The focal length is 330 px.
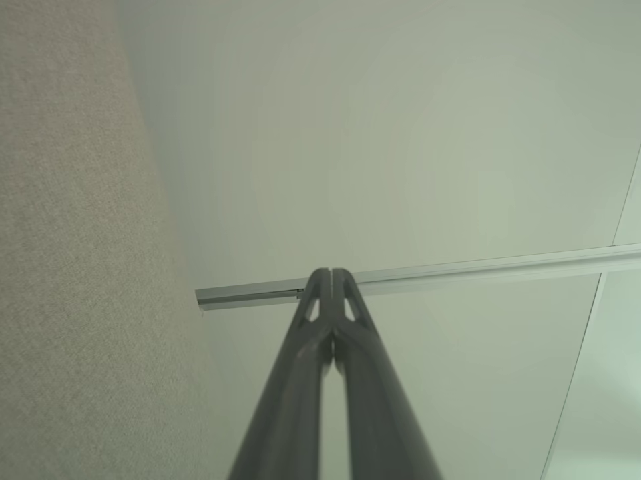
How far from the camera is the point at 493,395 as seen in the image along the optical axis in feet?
3.027

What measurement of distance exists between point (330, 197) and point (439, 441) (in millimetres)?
849

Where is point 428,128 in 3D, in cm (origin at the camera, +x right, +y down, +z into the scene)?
(22.0, -22.8, 65.8)

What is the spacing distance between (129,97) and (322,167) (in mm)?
396

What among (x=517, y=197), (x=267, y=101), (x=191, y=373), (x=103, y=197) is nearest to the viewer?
(x=103, y=197)

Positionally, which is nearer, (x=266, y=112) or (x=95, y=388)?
(x=95, y=388)

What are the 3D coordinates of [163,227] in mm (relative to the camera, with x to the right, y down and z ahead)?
(-170, -14, 363)

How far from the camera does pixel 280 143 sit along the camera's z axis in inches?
25.80

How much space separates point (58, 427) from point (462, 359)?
0.911 meters

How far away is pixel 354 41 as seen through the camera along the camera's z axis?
0.598 metres

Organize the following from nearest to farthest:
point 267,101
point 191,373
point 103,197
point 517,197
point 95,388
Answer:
point 95,388 < point 103,197 < point 191,373 < point 267,101 < point 517,197

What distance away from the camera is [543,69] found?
624mm

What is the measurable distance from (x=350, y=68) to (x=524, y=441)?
1.235m

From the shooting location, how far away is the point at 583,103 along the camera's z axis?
64.9 centimetres

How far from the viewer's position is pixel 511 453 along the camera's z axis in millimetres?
1014

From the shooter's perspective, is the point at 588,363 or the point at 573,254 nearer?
the point at 573,254

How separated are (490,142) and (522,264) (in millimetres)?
319

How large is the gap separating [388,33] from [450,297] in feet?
1.970

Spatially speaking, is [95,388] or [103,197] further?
[103,197]

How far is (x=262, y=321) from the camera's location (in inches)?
31.69

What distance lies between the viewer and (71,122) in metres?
0.234

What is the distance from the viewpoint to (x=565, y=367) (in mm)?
901

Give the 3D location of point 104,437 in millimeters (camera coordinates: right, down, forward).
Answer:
(-147, 135, 217)
